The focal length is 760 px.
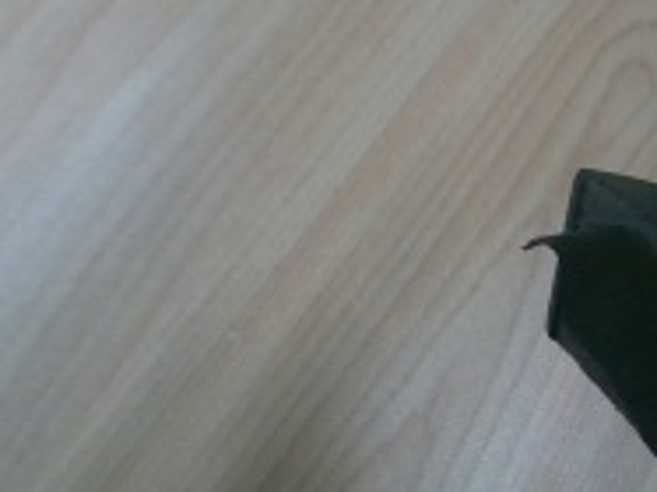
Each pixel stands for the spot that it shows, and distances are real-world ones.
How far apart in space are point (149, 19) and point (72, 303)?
7.3 centimetres

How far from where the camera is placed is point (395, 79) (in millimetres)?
183

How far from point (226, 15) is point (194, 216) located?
5.5cm

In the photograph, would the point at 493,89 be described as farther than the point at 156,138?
Yes

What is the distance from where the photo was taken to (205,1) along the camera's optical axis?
0.594 feet

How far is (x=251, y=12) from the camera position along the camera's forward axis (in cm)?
18.3

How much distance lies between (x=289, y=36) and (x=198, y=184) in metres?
0.047

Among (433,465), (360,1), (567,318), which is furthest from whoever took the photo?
(360,1)

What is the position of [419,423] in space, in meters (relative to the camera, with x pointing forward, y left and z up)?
(0.148, -0.016, -0.033)

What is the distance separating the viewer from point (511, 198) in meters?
0.174

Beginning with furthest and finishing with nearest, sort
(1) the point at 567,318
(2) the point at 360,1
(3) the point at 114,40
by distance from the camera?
1. (2) the point at 360,1
2. (3) the point at 114,40
3. (1) the point at 567,318

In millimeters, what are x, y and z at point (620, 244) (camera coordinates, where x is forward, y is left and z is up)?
(95, -33, 0)

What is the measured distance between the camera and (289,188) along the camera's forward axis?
0.163m

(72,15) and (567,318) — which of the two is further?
(72,15)

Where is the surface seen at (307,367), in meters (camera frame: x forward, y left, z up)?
(0.148, 0.005, -0.023)

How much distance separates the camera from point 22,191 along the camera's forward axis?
14.9 centimetres

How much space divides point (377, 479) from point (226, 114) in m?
0.082

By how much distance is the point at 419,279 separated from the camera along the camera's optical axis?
16.1 centimetres

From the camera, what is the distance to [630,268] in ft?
0.307

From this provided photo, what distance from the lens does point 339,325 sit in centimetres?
15.3

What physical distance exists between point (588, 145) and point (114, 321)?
0.115 metres

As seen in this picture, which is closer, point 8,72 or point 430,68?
point 8,72

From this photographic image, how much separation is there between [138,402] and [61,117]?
0.065 m
